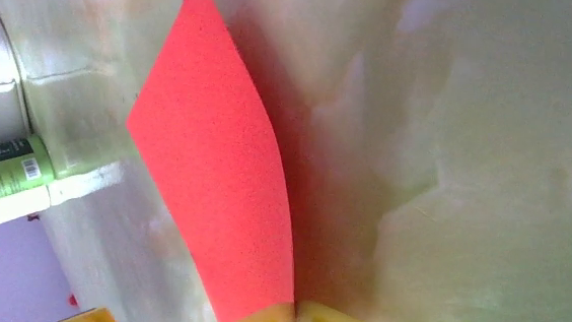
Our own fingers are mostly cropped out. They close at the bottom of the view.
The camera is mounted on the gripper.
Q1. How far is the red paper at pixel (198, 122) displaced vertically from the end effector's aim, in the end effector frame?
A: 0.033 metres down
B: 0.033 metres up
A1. B

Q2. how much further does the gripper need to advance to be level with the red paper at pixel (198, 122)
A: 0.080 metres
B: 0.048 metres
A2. B

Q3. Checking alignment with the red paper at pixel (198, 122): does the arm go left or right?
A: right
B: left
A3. B

